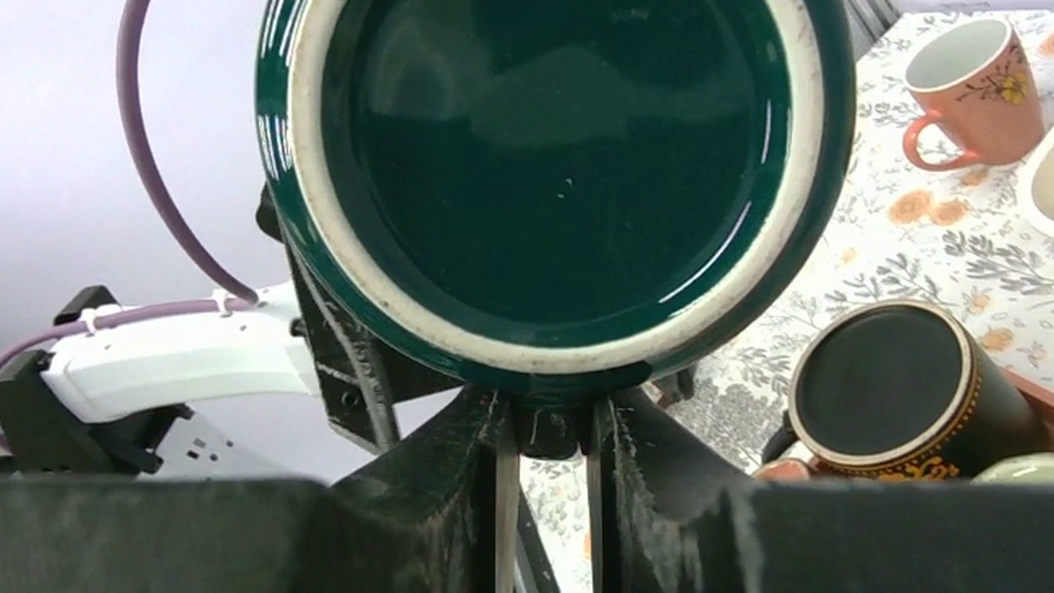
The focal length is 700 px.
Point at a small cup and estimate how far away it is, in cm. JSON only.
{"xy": [969, 78], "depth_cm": 51.3}
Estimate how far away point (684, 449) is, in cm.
8.6
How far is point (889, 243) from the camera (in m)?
0.609
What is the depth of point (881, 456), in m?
0.340
